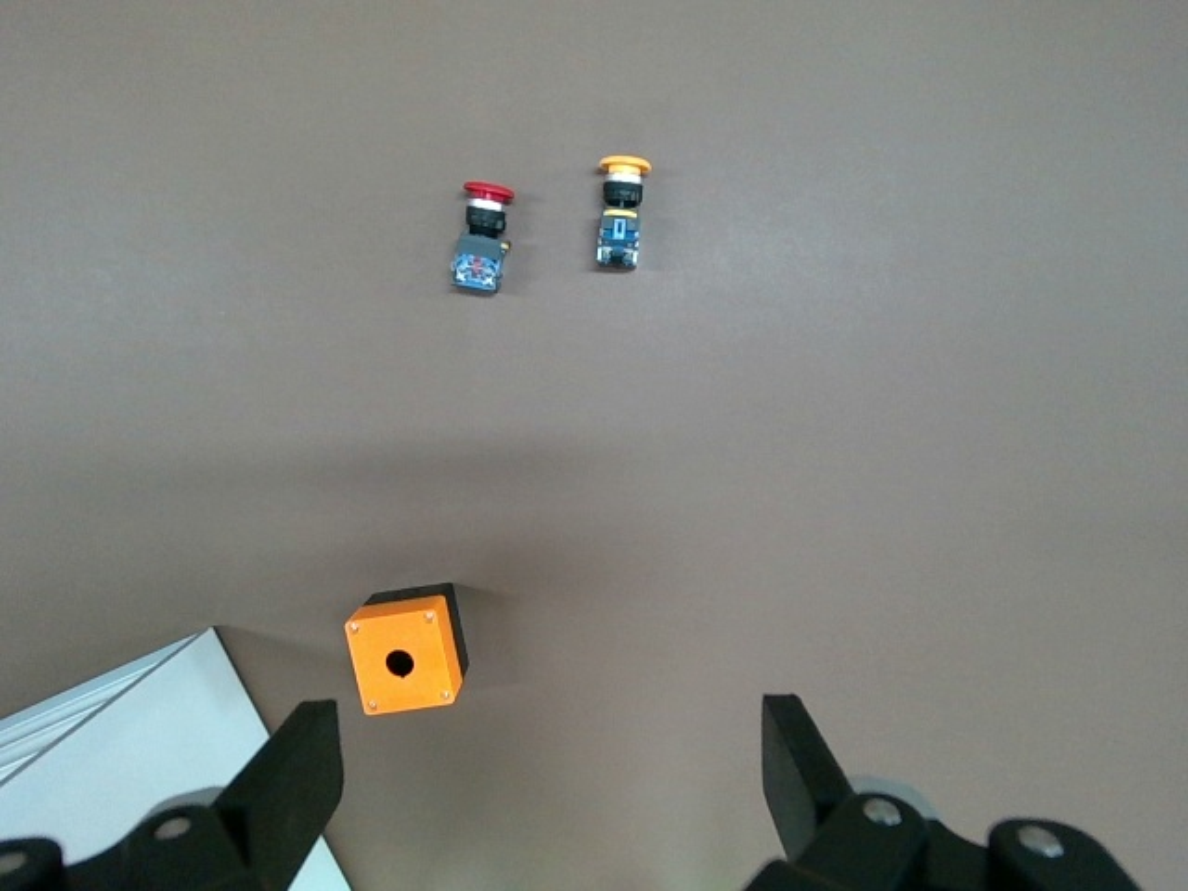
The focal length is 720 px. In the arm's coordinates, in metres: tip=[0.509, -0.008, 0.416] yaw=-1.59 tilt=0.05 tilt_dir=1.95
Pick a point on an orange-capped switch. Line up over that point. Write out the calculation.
Orange-capped switch: pixel (405, 641)
Going straight down, the gripper lands at: (602, 452)
Offset right in the image ≈ -0.149 m
Offset up in the image ≈ -0.136 m
Image right, in the arm's axes = (cos(yaw), sin(yaw)) = (cos(-1.59), sin(-1.59)) = (-0.019, -1.000)
Image up, in the arm's axes = (-sin(yaw), cos(yaw)) = (1.000, -0.019)
Move = offset right × image right + offset up × image up = -0.149 × (-0.019, -1.000) + (-0.136) × (1.000, -0.019) = (-0.133, 0.152) m
Target = tip + move = (0.509, -0.008) + (-0.133, 0.152) = (0.376, 0.144) m
Distance to move = √((-0.133)² + 0.152²) = 0.202 m
Lined up before the move (within 0.02 m)? 0.202 ≥ 0.02, so no
